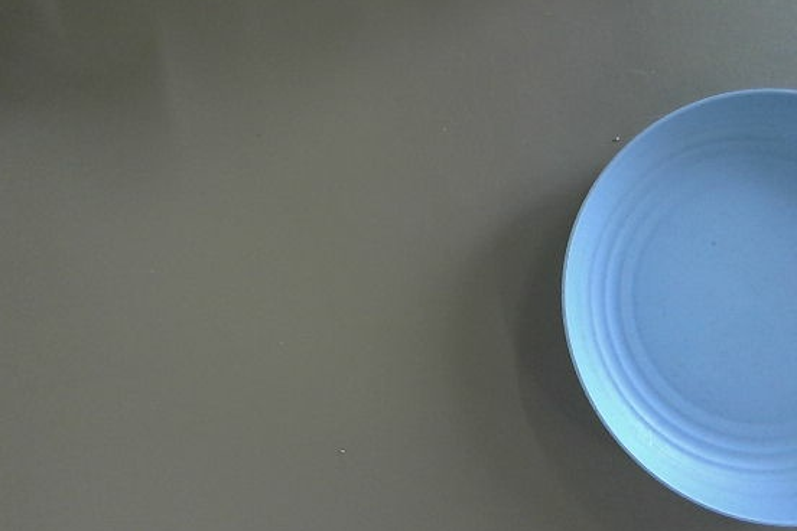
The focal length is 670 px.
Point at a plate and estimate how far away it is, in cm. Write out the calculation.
Pixel: (703, 266)
Endpoints: (703, 101), (703, 504)
Apparent size = 504 - 101 = 403 px
Actual size ≈ 20.9 cm
Distance from the camera = focal length * actual size / apparent size = 670 * 20.9 / 403 = 34.7 cm
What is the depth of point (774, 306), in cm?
36.9
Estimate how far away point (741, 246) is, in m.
0.373
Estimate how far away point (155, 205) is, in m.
0.393
